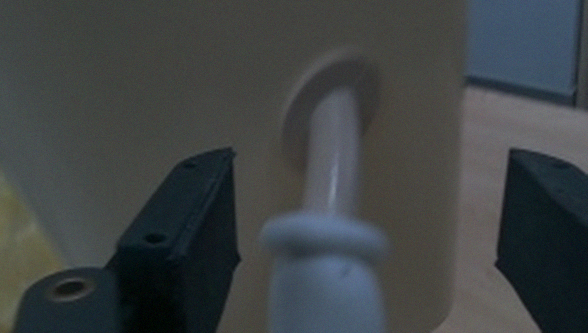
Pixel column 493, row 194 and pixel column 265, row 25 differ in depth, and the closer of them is pixel column 265, row 25.
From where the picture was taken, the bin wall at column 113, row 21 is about 117mm away.
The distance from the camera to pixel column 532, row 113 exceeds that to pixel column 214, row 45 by 377mm.
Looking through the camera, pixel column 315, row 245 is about 111mm away.
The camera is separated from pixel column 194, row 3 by 121mm.
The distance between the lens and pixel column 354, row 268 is 109mm.
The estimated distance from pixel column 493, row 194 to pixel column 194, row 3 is 348mm.
